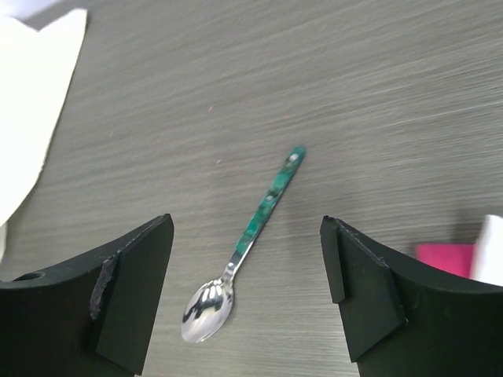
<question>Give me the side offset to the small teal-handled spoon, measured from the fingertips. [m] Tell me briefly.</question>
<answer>Roughly 0.04 m left.</answer>
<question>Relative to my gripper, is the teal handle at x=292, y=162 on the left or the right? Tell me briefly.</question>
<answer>Right.</answer>
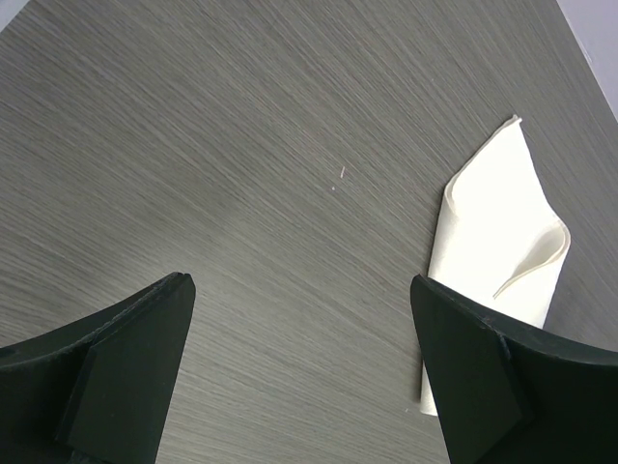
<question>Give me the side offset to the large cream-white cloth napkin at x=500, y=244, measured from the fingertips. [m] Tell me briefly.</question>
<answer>Roughly 0.24 m right.</answer>
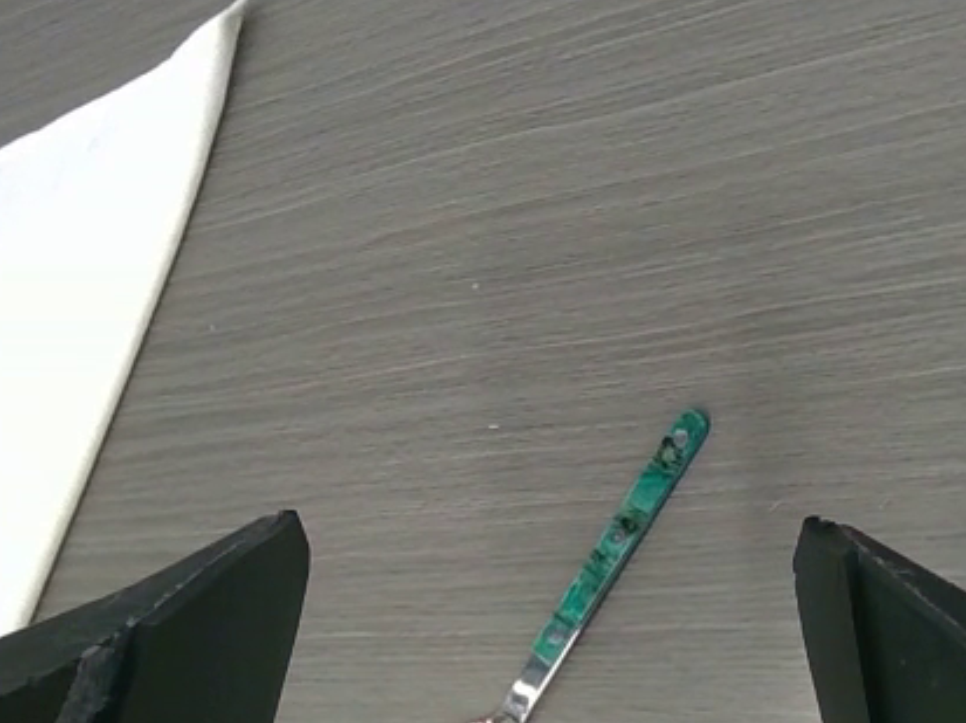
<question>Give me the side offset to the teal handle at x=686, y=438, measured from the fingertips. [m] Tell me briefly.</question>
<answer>Roughly 0.05 m right.</answer>
